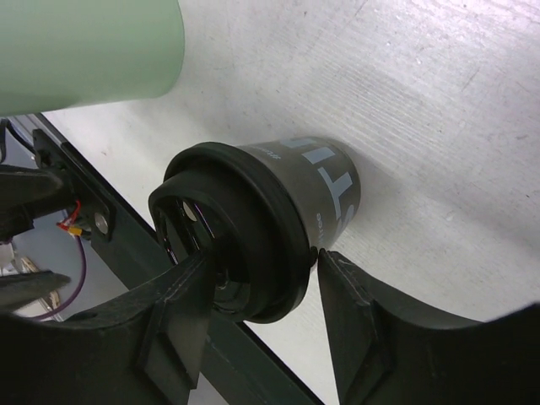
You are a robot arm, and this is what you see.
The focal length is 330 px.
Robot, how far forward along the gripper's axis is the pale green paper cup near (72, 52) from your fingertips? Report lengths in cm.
The pale green paper cup near (72, 52): 12.0 cm.

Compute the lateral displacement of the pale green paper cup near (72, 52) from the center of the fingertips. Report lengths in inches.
4.7 in to the left, more or less.

